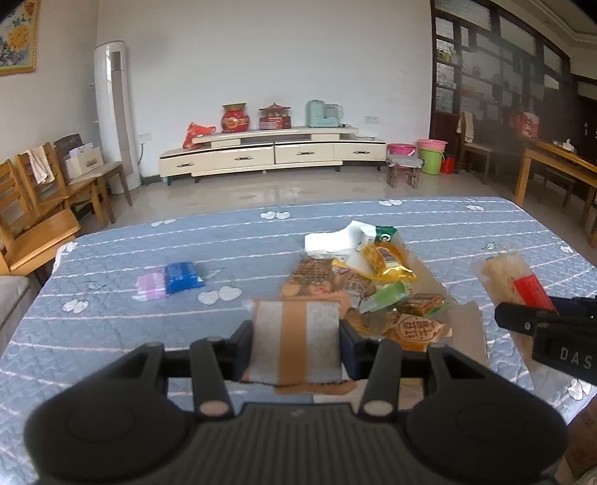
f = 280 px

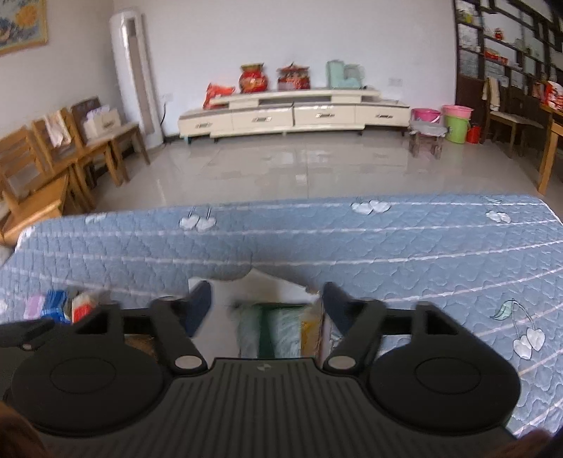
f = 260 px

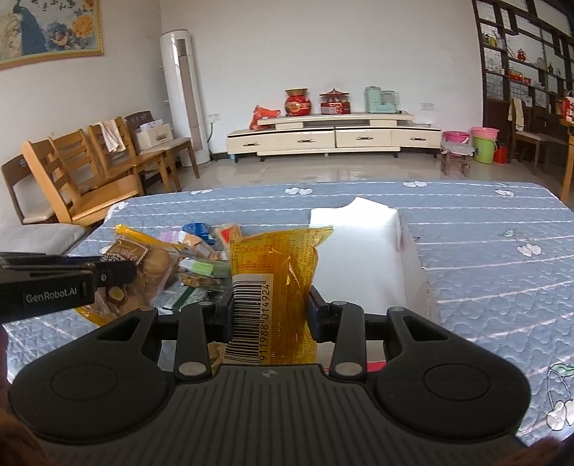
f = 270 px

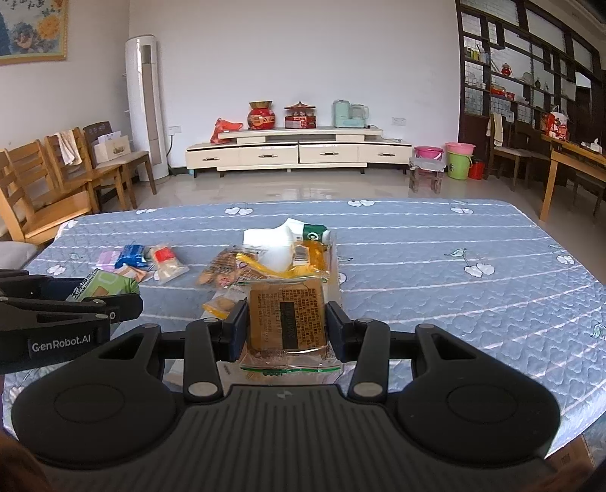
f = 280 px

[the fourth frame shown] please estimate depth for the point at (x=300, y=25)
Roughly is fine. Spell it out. eighty-one inches
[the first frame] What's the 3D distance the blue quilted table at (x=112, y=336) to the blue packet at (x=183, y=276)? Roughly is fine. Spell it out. five inches
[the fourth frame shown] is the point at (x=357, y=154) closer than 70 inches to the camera nope
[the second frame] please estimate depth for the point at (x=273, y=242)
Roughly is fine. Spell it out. fifteen inches
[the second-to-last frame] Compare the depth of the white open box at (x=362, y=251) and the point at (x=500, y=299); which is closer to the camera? the point at (x=500, y=299)
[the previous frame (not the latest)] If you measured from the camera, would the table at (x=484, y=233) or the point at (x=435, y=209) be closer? the table at (x=484, y=233)
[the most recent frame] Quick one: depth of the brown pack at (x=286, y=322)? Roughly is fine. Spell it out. five inches
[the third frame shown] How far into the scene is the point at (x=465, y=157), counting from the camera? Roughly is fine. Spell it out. sixty-one inches
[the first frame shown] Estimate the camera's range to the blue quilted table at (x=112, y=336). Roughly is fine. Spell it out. twelve inches
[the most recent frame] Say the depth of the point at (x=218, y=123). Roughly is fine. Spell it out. ninety-nine inches
